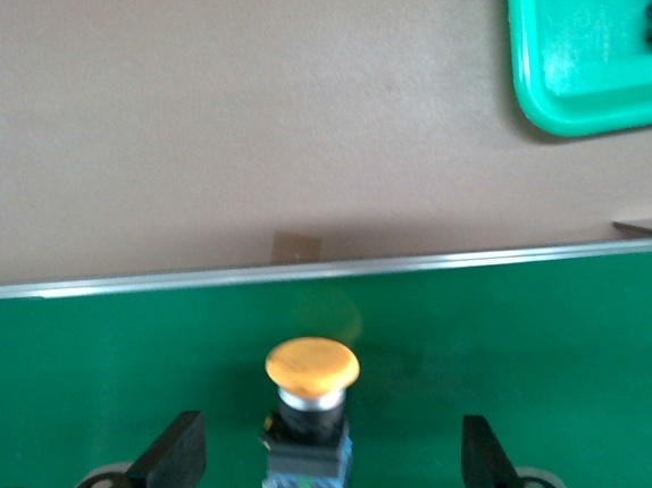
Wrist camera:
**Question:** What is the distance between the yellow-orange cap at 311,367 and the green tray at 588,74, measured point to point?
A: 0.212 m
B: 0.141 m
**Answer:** A

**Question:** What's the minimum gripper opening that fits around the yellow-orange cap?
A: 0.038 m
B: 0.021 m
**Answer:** A

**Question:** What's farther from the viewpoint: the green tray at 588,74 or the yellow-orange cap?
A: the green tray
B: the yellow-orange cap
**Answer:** A

